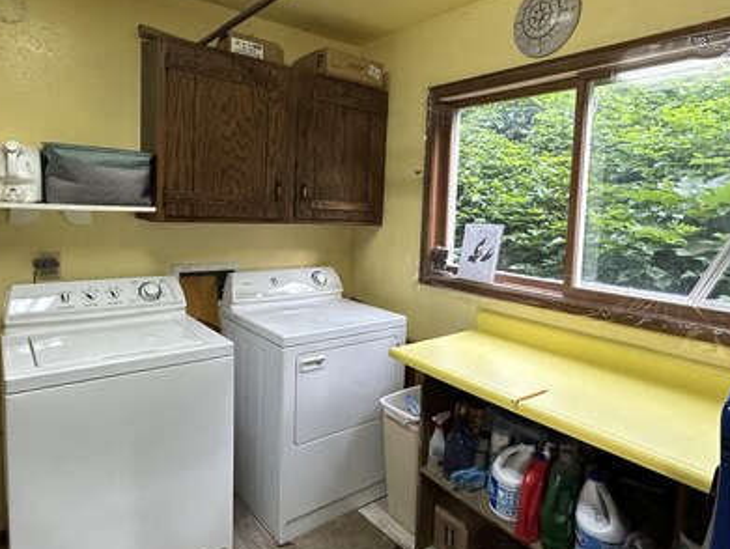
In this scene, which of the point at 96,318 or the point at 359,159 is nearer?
the point at 96,318

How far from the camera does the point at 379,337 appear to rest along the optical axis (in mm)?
2229

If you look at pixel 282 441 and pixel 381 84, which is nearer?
pixel 282 441

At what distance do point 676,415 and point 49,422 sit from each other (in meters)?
1.87

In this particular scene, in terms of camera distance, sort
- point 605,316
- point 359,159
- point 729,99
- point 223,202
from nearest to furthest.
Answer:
point 729,99
point 605,316
point 223,202
point 359,159

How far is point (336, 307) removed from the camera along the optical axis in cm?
253

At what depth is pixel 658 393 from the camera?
151 centimetres

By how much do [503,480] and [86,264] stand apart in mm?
1943

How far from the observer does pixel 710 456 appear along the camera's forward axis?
1116 millimetres

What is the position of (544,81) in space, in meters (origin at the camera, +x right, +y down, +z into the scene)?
(0.79, -0.85, 1.93)

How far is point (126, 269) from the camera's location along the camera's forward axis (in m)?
2.23

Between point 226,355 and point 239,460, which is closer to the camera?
point 226,355

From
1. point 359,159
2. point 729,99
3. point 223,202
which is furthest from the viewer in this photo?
point 359,159

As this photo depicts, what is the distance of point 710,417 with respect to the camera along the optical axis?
1.34m

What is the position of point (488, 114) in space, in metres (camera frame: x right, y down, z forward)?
(0.62, -0.80, 2.24)

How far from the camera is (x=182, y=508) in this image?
177 cm

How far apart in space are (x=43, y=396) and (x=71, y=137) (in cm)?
115

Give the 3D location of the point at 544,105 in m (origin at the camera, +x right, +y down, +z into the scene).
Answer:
(0.81, -0.76, 1.99)

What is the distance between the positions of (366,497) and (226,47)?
221cm

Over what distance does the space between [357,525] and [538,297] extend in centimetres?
131

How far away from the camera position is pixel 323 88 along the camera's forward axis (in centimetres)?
234

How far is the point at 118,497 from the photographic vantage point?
1.63 meters

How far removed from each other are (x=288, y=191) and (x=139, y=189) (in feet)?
2.17
